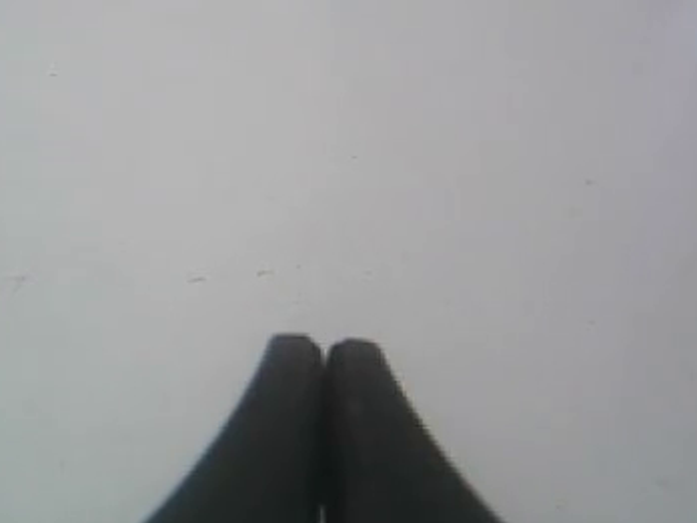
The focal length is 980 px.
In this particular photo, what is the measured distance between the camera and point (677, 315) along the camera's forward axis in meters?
0.36

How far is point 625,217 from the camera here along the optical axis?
1.330 ft

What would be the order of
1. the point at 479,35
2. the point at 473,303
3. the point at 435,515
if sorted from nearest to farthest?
the point at 435,515 → the point at 473,303 → the point at 479,35

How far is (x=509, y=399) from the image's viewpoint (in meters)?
0.33

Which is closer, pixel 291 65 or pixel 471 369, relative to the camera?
pixel 471 369

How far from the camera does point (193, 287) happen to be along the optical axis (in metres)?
0.36

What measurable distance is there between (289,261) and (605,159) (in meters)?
0.15

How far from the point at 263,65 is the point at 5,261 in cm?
17.2

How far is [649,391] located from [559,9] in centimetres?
27.7

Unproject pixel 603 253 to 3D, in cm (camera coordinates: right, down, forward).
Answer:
(9.9, -0.4, 38.8)

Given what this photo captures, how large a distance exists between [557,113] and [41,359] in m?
0.26

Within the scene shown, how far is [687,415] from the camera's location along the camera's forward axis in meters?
0.33

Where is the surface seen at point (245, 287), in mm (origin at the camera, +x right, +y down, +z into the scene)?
(-38, 9, 363)

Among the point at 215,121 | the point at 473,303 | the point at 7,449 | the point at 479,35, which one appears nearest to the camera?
the point at 7,449

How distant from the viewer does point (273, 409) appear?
9.7 cm

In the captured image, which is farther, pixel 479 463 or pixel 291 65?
pixel 291 65

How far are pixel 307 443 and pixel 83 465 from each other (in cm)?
22.6

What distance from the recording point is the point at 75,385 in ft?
1.07

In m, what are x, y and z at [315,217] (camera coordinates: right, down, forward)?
(-0.013, -0.018, 0.395)

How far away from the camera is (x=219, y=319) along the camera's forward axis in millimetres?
351

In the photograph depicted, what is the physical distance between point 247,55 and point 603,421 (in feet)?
0.85

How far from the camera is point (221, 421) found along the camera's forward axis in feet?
1.04

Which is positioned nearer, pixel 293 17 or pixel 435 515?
pixel 435 515
